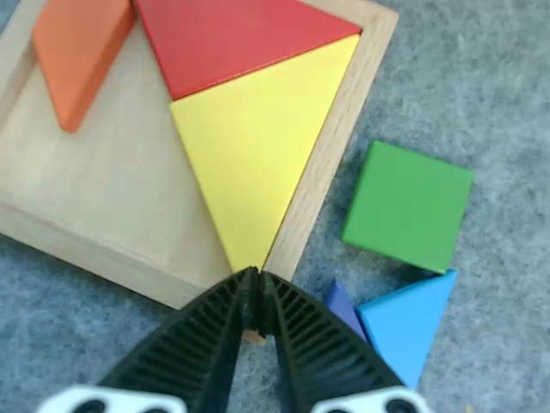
Prompt: For the green square to have a smaller x coordinate than the yellow triangle @ (249, 129), which way must the x-axis increase across the image: left or right?
Response: left

Prompt: Would it be false to say the blue triangle @ (400, 320) is to the left of the yellow triangle @ (249, 129) from the camera's view?
Response: yes

Prompt: Which way, right or left, is the correct direction to pan the camera to centre the green square?
Response: right

